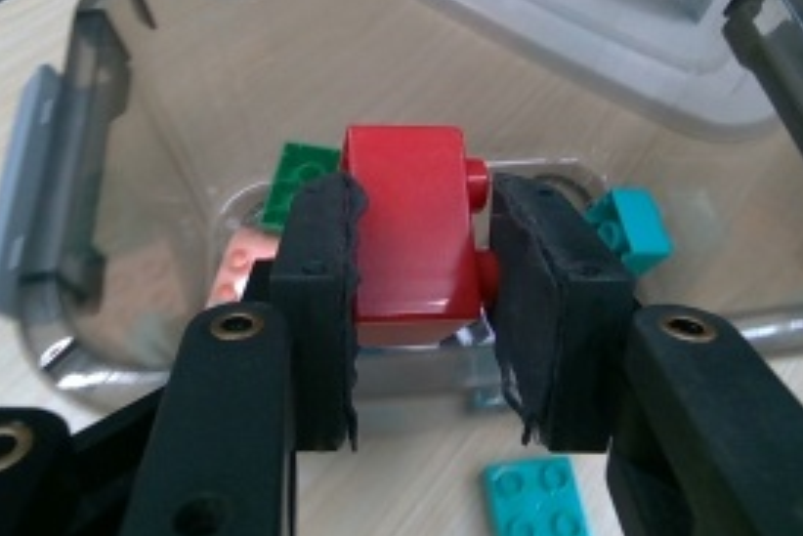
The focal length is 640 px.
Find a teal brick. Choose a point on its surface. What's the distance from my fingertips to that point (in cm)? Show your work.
Where the fingertips would meet: at (422, 238), depth ≈ 11.4 cm
Teal brick: at (628, 229), depth ≈ 26.7 cm
Ahead = object depth - fingertip depth = 26.7 - 11.4 = 15.3 cm
Right of the fingertips ≈ 10.0 cm
Down from the fingertips ≈ 0.6 cm
Straight-line distance = sqrt(ahead^2 + right^2 + down^2) = sqrt(15.3^2 + 10.0^2 + 0.6^2) = 18.3 cm
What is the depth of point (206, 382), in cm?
6.3
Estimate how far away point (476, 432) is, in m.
0.26
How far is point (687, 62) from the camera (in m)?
0.27
